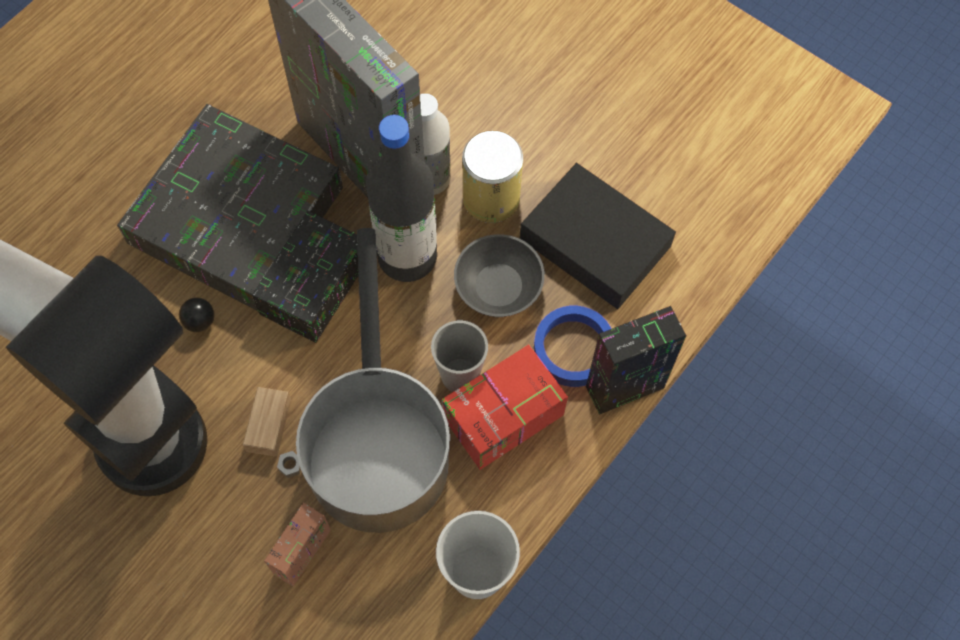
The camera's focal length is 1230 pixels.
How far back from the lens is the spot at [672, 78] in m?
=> 1.67 metres.
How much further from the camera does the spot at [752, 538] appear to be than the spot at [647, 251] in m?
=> 0.76 metres.
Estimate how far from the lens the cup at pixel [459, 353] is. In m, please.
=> 1.49 metres.
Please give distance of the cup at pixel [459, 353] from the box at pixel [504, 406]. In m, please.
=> 0.11 metres.
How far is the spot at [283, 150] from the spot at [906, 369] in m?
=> 1.41 metres.
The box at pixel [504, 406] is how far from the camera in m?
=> 1.41 metres.
